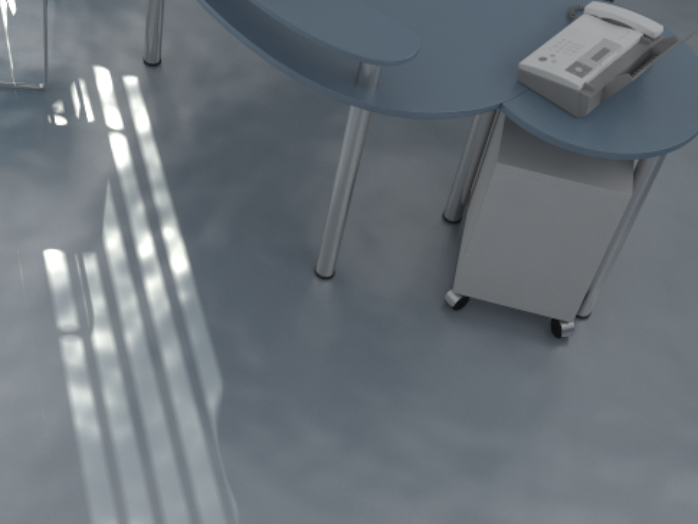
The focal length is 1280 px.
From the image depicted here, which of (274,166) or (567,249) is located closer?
(567,249)

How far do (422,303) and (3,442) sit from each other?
50.3 inches

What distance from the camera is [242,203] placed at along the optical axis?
394 centimetres

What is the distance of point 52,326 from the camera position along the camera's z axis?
3524 mm

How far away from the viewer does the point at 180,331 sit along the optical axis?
141 inches

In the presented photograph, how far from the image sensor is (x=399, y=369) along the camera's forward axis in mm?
3624

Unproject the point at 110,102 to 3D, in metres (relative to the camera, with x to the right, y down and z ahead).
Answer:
(-0.79, -0.52, 4.14)

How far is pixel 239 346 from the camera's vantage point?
358 cm

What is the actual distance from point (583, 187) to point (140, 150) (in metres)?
1.44

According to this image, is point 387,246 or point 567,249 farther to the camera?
point 387,246

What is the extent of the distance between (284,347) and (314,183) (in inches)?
26.0

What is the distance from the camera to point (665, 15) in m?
4.90

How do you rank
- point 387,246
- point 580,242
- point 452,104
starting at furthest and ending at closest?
point 387,246, point 580,242, point 452,104

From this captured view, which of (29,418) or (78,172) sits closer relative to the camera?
(29,418)

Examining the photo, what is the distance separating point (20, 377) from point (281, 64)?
3.60 feet

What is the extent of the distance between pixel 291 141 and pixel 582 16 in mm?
1092

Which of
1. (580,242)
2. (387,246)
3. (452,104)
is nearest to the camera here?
(452,104)

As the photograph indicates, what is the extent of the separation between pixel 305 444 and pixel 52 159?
126 cm

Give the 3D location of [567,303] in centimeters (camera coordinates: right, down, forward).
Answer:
(61, 11, 369)

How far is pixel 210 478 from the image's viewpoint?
3.30 metres

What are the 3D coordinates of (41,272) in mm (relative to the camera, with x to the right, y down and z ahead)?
(-892, 32, 3638)

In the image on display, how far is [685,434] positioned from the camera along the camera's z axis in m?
3.64

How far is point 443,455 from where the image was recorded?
346 centimetres
